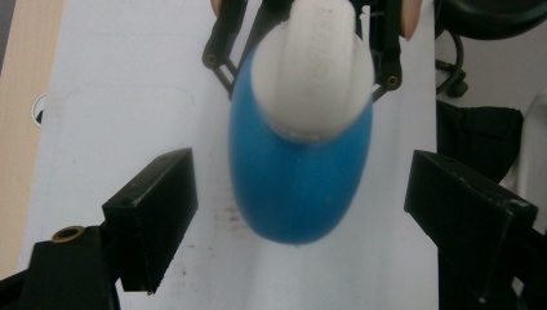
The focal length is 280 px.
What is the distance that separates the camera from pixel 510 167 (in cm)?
40.5

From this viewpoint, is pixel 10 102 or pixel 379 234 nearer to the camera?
pixel 379 234

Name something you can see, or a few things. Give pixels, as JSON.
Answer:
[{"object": "white cap", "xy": [312, 71]}]

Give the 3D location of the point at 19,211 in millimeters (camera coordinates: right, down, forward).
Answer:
(-334, 74, 366)

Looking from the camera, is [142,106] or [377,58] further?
[142,106]

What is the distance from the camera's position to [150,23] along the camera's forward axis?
0.378 m

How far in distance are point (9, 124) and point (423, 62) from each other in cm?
56.8

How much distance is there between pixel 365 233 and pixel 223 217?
0.169m

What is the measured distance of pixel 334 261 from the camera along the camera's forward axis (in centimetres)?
32.5

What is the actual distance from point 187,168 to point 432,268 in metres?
0.333

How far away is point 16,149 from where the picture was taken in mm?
384

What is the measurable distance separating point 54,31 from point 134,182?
18.73 inches

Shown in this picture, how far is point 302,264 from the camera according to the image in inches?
12.83

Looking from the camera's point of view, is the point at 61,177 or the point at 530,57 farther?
the point at 530,57

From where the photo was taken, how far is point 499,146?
412mm

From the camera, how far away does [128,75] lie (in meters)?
0.369

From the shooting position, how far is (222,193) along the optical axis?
0.341 m

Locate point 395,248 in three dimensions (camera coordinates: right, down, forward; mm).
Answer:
(141, 109, 324)
